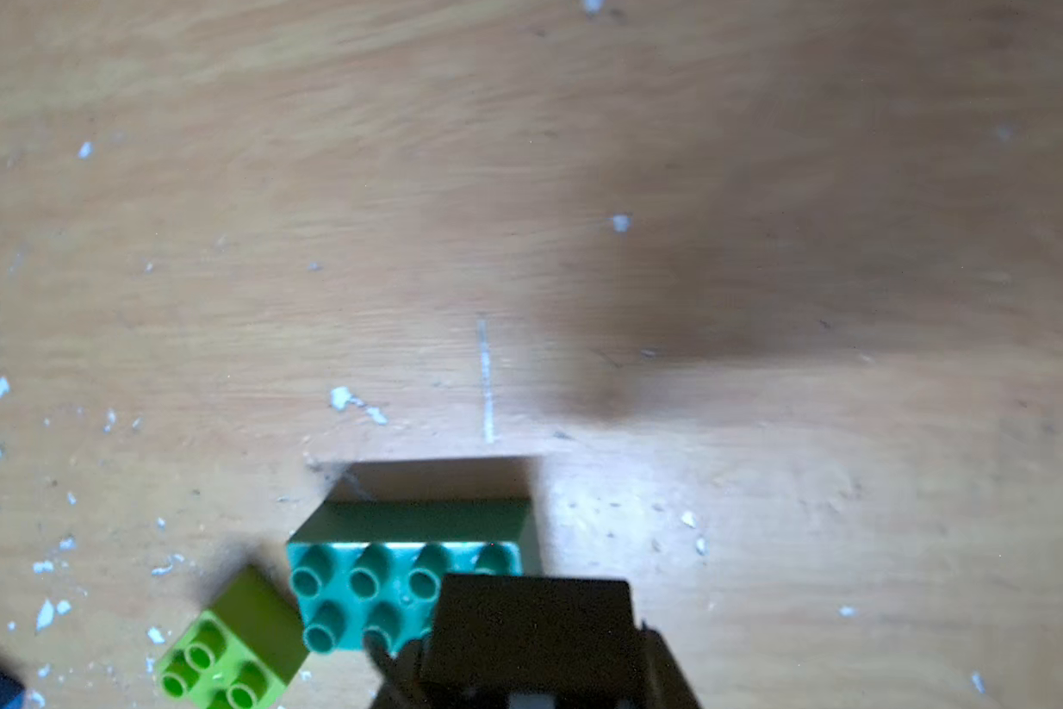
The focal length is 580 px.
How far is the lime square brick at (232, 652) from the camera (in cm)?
16.1
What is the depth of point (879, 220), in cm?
12.0
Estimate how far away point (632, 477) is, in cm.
14.5
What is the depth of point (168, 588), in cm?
18.9
